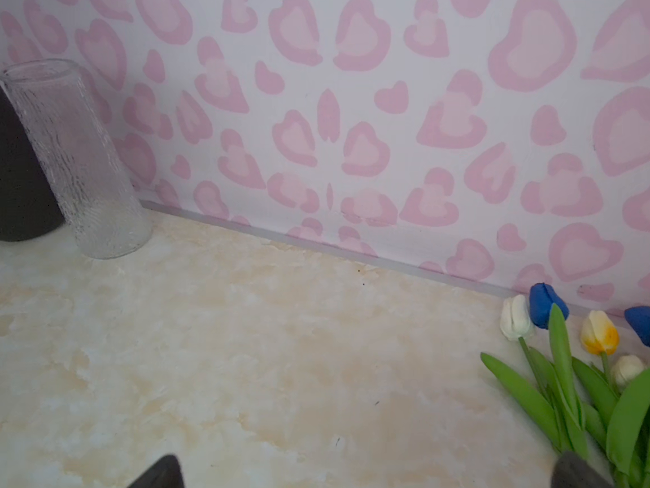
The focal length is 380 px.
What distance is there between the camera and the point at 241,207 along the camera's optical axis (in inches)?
22.35

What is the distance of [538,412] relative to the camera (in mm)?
303

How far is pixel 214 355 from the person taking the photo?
15.25 inches

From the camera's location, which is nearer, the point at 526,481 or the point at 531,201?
the point at 526,481

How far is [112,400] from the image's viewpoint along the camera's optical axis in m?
0.357

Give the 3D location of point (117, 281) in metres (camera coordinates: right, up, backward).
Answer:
(-0.241, -0.042, -0.476)

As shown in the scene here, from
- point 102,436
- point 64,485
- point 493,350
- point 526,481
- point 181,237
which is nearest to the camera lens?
point 526,481

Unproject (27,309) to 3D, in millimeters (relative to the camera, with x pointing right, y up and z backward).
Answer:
(-319, -67, -449)

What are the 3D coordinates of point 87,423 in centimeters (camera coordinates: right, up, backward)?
(-20.0, -14.4, -34.3)

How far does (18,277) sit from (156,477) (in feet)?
1.693

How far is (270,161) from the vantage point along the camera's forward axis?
1.650ft

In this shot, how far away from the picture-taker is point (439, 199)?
0.435 m

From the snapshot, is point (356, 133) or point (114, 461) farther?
point (356, 133)

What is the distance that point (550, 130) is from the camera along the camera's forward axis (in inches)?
13.70

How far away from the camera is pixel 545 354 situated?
0.364 metres

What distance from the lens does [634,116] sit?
1.030ft

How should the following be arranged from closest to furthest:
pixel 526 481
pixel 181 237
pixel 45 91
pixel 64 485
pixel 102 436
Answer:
1. pixel 526 481
2. pixel 64 485
3. pixel 102 436
4. pixel 45 91
5. pixel 181 237

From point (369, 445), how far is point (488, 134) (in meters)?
0.300

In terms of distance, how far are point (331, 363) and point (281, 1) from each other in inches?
13.40

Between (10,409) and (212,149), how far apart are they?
33.1 centimetres

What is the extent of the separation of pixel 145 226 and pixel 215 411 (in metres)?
0.281

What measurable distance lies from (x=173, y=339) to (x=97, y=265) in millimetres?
169
